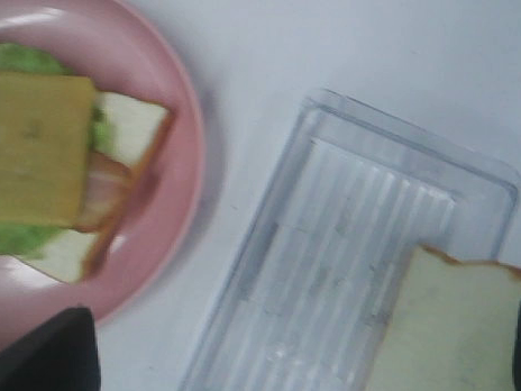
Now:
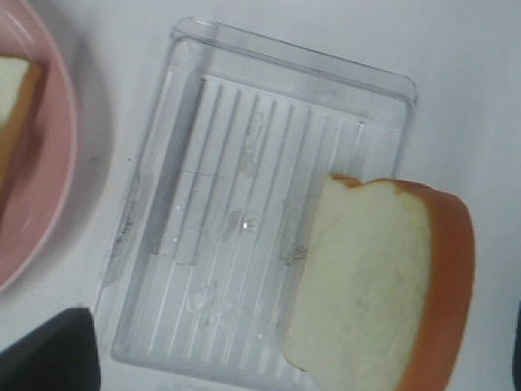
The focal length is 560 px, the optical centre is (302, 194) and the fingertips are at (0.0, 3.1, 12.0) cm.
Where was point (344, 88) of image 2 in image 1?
[448, 168]
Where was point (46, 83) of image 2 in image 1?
[172, 130]
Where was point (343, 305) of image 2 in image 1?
[441, 378]
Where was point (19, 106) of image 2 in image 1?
[149, 148]
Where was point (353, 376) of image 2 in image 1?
out of view
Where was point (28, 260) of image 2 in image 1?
[138, 292]
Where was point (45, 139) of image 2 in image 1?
[161, 181]
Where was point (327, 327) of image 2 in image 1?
out of view
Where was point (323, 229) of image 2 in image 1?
[414, 299]
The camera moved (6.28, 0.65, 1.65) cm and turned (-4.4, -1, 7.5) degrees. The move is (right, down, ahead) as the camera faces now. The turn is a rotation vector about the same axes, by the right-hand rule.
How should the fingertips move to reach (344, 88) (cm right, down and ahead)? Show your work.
Match in image 1: (448, 168)
Lens distortion: small
Without the rotation = (448, 168) rotated by (4.4, 1, -7.5) degrees = (452, 105)
Disparity in x = 452 − 344 = 108 px
Pixels from centre = 452 − 302 = 150 px
Depth = (focal length × move right − pixels from centre × move ahead) / disparity = (560 × 6.28 − 150 × 1.65) / 108 = (3516.8 − 247.5) / 108 = 3269.3 / 108 = 30.3 cm
Right of the camera = (x − centre x) × depth / focal length = (344 − 302) × 30.3 / 560 = 2.3 cm
Down from the camera = (y − centre y) × depth / focal length = (88 − 194) × 30.3 / 560 = -5.7 cm
From the fingertips = (right, down, depth) − fingertips = (2.3, -5.7, 30.3) − (0.0, 3.1, 12.0) = (2.3, -8.8, 18.3) cm
Between the fingers? no
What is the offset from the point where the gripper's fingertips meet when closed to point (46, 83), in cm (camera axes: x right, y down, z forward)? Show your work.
Match in image 1: (172, 130)
Lens distortion: small
Without the rotation = (172, 130) rotated by (4.4, 1, -7.5) degrees = (171, 104)
Disparity in x = 171 − 46 = 125 px
Pixels from centre = 171 − 302 = -131 px
Depth = (focal length × move right − pixels from centre × move ahead) / disparity = (560 × 6.28 − (-131) × 1.65) / 125 = (3516.8 − (-216.15)) / 125 = 3732.95 / 125 = 29.9 cm
Right of the camera ≈ -13.5 cm
Down from the camera ≈ -5.9 cm
From the fingertips = (right, down, depth) − fingertips = (-13.5, -5.9, 29.9) − (0.0, 3.1, 12.0) = (-13.5, -9.0, 17.9) cm
Between the fingers? no
